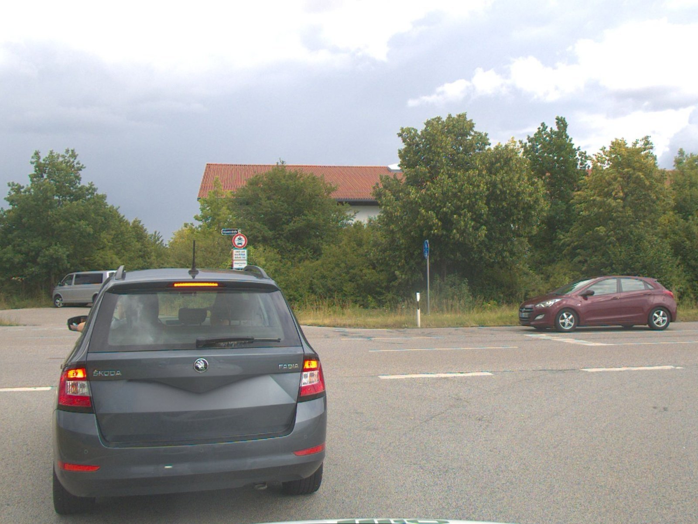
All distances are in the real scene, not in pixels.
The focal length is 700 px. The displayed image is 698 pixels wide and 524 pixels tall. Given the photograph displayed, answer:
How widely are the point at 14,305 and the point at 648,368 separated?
3922cm

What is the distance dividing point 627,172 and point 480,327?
16016 mm

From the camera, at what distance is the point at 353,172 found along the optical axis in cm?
5687

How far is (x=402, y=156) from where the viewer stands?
3250 cm

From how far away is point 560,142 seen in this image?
37563 mm

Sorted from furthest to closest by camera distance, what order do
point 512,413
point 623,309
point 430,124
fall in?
1. point 430,124
2. point 623,309
3. point 512,413

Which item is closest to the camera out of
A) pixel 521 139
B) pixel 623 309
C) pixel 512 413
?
pixel 512 413

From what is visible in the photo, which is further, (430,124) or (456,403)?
(430,124)

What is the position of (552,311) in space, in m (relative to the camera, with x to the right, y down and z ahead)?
(5.52, 1.27, 18.99)

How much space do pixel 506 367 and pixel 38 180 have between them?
39178 mm

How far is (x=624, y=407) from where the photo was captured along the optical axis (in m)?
7.47

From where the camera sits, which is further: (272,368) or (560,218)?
(560,218)

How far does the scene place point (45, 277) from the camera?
42230 mm

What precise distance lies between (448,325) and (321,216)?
1553 centimetres

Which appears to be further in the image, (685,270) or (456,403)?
(685,270)

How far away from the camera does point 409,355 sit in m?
12.6

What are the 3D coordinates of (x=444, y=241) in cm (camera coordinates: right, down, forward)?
(402, -82, 2962)

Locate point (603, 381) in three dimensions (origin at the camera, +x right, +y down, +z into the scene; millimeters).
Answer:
(3296, 1472, 9099)

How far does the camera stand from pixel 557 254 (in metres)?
36.5

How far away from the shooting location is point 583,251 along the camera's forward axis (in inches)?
1268

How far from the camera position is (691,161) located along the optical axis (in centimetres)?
3835

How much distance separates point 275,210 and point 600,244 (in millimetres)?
15794

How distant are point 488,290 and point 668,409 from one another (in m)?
26.7
